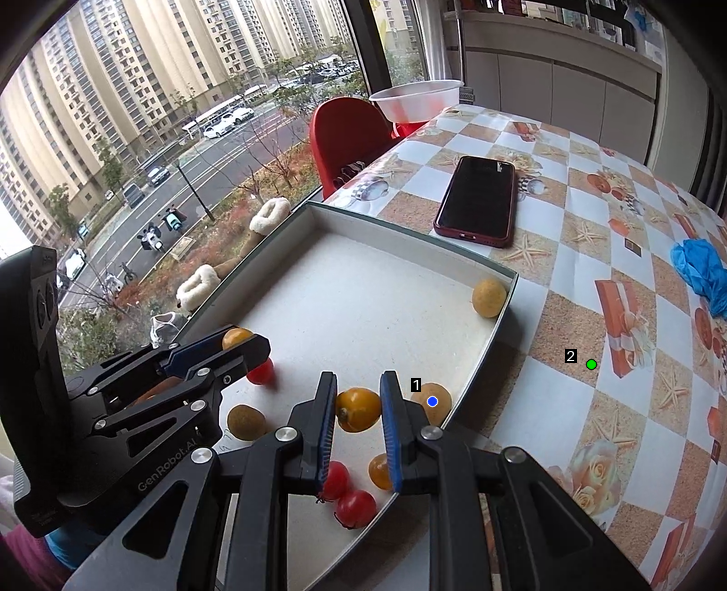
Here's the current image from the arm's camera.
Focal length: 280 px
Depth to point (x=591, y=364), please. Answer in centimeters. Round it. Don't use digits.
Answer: fifteen centimetres
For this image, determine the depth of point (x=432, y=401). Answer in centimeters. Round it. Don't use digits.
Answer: fifteen centimetres
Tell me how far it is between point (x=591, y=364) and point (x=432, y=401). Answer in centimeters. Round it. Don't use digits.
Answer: thirteen centimetres
